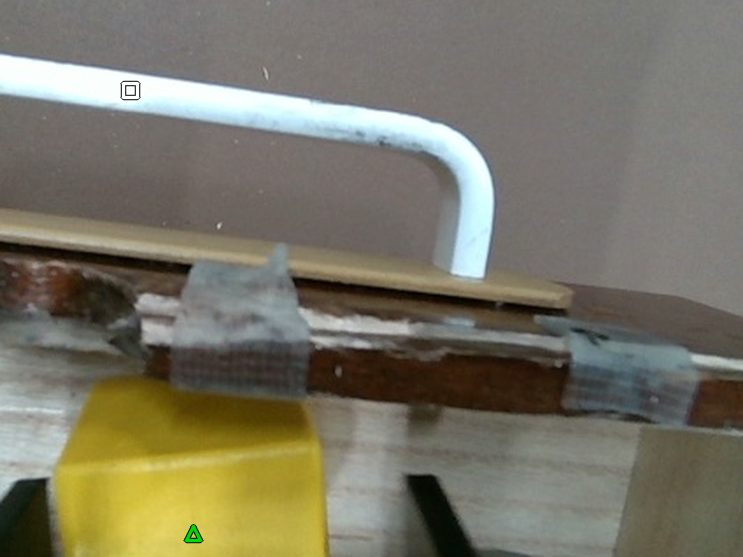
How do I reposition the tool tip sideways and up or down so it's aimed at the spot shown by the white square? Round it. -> Left: 2 cm, then up: 9 cm
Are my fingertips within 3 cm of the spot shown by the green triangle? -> No
